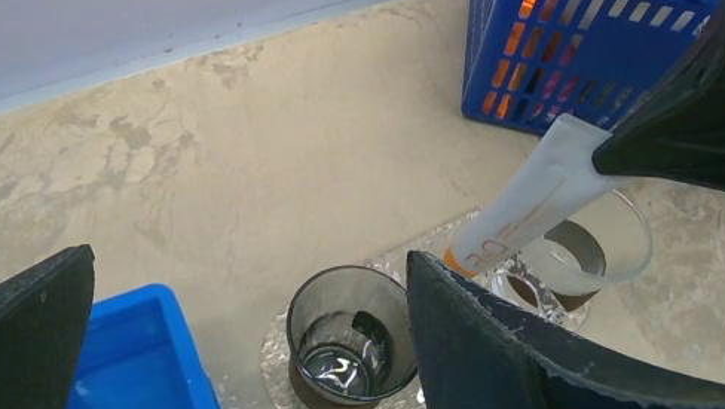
Input: Let me know the depth of the dark cup seen at [348, 316]. Use mm. Reply in plain English.
Output: Roughly 391 millimeters.
Input: Let me know the depth of the toothpaste. Use mm. Reply in plain English.
Output: Roughly 295 millimeters.
Input: How far must I translate sideways so my jaws align with the toothpaste? Use mm. Reply in plain English.
Output: Probably 152 millimeters right.
Input: In order to align with the dark cup seen at [348, 316], should the arm translate left or right? Reply in plain English.
Output: The answer is right.
